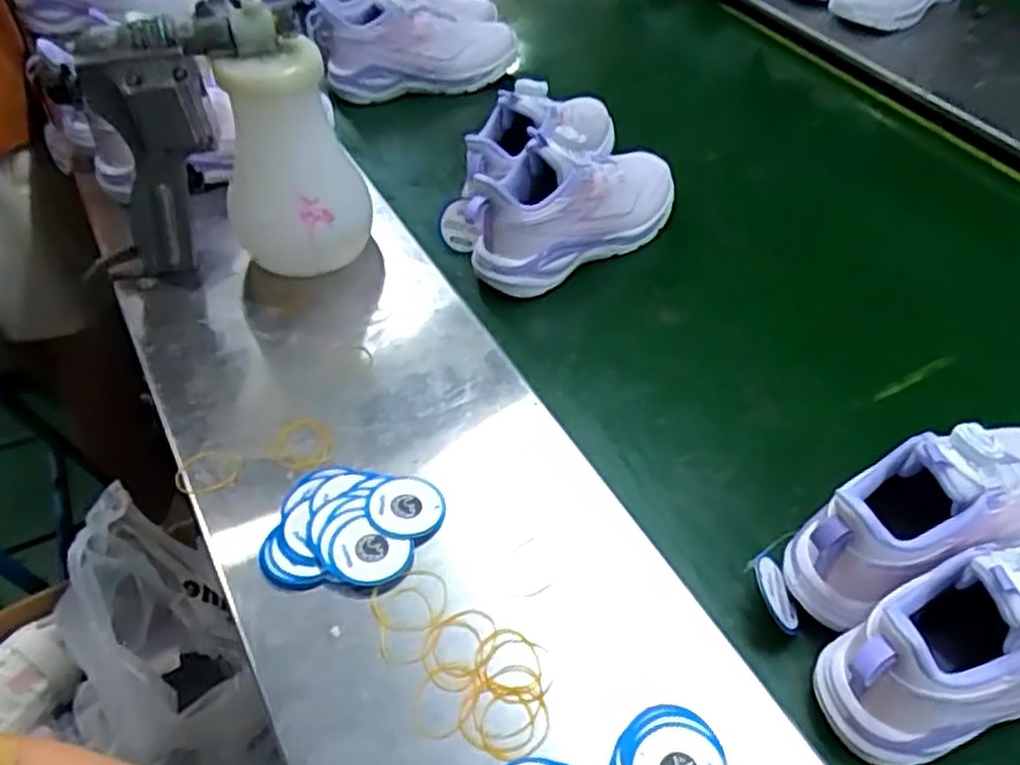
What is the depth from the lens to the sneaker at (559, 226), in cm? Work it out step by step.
Opposite edges: (470, 261), (670, 166)
Physical span across the line of sight: about 19.4 cm
Span in pixels = sqrt((670 - 470)^2 + (261 - 166)^2) = 221 px
Focal length: about 800 px
Depth = focal length * physical span / span in pixels = 800 * 19.4 / 221 = 70.2 cm
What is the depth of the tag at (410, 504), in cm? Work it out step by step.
Opposite edges: (365, 507), (445, 507)
Physical span across the line of sight: about 5.1 cm
Span in pixels = 445 - 365 = 80 px
Depth = focal length * physical span / span in pixels = 800 * 5.1 / 80 = 51.0 cm
